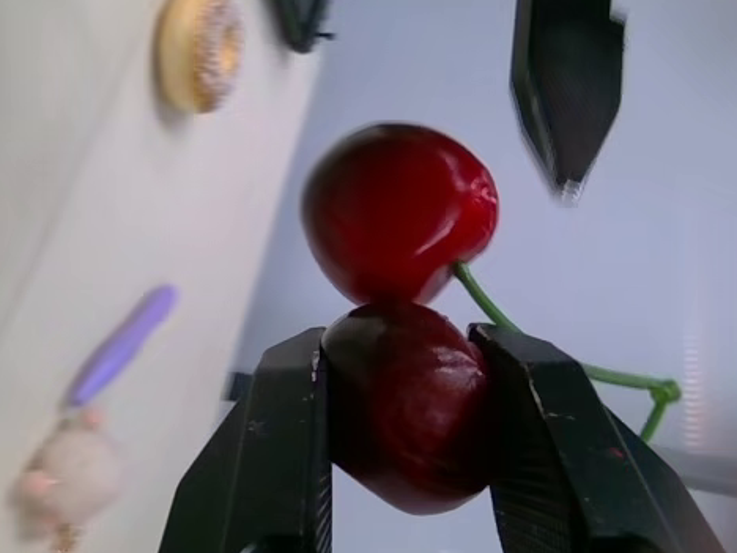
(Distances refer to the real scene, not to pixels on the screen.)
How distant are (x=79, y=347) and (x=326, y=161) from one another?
11.49 inches

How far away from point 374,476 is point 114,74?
320mm

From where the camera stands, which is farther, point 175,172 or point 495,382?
point 175,172

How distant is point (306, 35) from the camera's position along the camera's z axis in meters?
0.634

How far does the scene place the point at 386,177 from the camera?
9.4 centimetres

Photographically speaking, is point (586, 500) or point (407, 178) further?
point (407, 178)

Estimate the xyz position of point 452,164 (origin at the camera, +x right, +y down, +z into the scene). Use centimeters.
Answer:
(1.3, -1.7, 9.6)

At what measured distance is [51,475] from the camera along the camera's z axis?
30.2 cm

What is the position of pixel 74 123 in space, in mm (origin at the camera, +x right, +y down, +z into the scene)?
(-147, -76, 306)

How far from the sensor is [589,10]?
0.153m

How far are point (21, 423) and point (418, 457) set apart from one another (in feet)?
0.928

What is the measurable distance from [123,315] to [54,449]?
9.9 cm

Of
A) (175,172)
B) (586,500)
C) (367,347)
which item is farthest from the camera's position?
(175,172)

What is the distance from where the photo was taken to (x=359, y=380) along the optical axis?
0.082 metres

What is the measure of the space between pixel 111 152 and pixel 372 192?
0.295 metres

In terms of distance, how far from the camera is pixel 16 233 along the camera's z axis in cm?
27.2

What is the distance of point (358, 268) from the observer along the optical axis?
9.4 cm

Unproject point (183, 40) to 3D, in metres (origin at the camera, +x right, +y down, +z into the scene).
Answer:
(-0.112, -0.142, 0.373)

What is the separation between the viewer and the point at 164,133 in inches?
16.02

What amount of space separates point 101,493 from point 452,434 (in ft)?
0.991

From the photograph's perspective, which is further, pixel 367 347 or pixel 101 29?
pixel 101 29

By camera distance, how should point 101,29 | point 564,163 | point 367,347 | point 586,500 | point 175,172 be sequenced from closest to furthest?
point 586,500 → point 367,347 → point 564,163 → point 101,29 → point 175,172

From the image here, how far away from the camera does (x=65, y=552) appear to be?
13.58 inches
